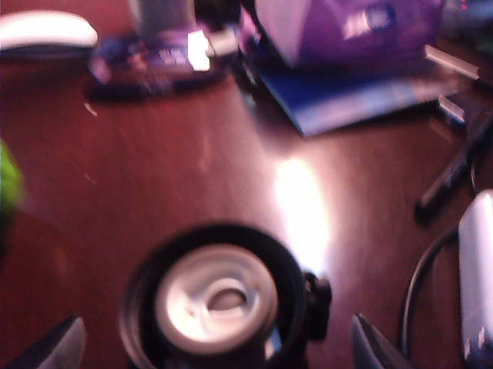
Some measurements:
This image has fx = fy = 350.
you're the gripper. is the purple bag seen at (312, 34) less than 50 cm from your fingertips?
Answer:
yes
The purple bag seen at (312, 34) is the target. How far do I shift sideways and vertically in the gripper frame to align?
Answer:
5.0 cm to the right, then 3.9 cm up
